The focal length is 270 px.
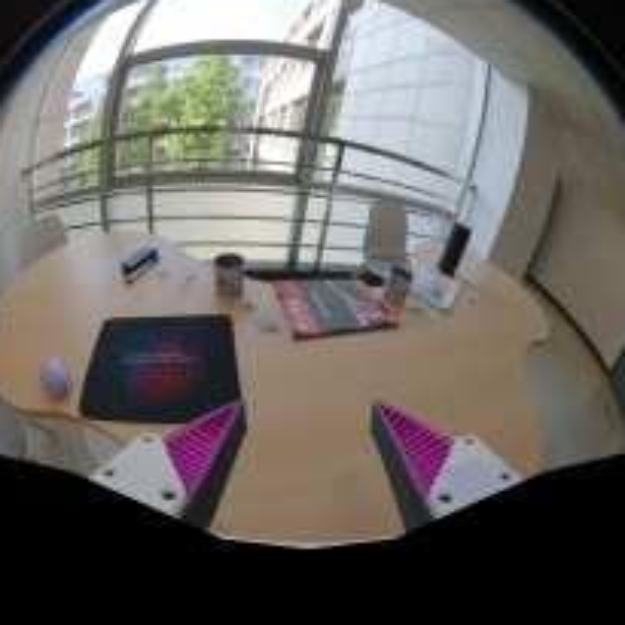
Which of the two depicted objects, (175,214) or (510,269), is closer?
(175,214)

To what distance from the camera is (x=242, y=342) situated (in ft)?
1.63

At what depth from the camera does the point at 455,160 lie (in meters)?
1.95

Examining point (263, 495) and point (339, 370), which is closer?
point (263, 495)

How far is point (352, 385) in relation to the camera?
1.525ft

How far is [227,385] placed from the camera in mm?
412

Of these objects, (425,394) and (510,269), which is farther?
(510,269)

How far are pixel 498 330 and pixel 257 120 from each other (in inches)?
70.44

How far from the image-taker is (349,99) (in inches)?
56.26

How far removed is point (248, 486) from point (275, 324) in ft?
1.11

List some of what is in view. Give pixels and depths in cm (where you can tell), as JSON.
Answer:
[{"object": "small white mouse", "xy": [56, 376]}, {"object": "small box", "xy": [437, 285], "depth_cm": 84.7}, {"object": "dark mouse mat", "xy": [163, 361], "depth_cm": 41.5}, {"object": "colourful keyboard", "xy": [336, 306], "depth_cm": 64.1}, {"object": "dark cup", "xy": [230, 275], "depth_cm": 56.0}, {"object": "round wooden table", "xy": [303, 394], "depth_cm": 43.0}]

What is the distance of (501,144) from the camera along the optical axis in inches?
60.37

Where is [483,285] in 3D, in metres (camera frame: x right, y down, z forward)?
(0.754, -0.117, 0.997)

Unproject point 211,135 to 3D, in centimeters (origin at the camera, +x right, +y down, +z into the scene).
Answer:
(-65.2, -115.0, 136.2)

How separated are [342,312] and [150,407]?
0.46m

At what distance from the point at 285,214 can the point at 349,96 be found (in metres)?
1.05

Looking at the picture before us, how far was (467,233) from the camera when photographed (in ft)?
2.83

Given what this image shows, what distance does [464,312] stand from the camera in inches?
29.92
